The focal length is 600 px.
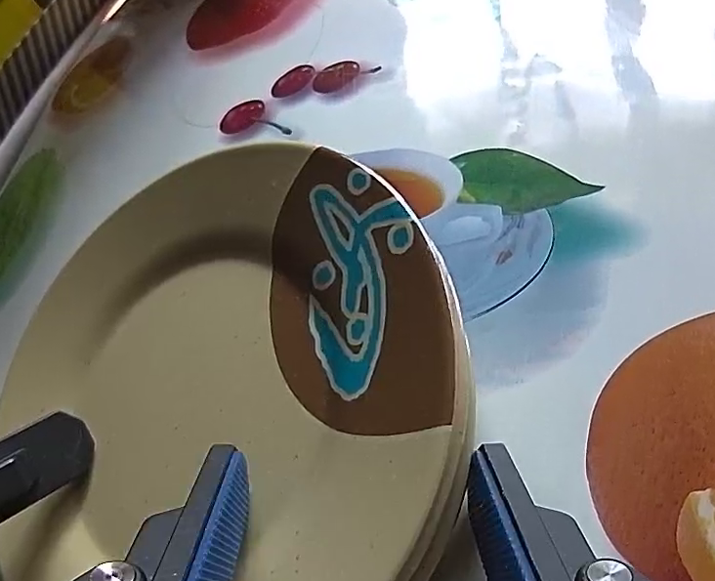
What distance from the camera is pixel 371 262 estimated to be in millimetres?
126

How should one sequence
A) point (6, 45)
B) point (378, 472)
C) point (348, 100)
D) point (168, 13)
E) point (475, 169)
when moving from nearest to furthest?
point (378, 472) < point (475, 169) < point (348, 100) < point (168, 13) < point (6, 45)

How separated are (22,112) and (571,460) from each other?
431mm

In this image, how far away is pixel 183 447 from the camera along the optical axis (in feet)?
0.453

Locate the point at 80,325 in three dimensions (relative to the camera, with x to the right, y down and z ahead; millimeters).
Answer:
(-86, 11, 174)

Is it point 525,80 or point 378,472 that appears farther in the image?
point 525,80

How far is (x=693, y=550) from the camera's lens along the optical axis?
0.100m

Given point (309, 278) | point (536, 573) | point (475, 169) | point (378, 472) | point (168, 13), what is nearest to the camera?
point (536, 573)

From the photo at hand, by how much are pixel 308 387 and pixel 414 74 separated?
0.416 ft

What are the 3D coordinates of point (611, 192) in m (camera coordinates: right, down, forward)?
(0.067, -0.026, 0.148)

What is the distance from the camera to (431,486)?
0.098 meters

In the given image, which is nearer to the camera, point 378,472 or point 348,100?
point 378,472

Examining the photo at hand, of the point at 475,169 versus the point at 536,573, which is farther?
the point at 475,169

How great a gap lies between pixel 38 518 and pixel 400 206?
13.0 cm

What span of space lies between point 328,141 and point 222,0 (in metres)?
0.166

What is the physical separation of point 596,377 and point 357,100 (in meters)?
0.132

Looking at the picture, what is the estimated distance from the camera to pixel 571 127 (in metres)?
0.164

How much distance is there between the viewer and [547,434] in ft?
0.414

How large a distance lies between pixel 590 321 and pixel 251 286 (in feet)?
0.274

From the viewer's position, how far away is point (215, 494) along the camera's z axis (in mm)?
102

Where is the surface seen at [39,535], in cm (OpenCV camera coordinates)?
(-8.8, 6.8, 14.0)

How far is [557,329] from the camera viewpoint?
13.7 cm

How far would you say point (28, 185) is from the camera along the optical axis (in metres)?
0.300
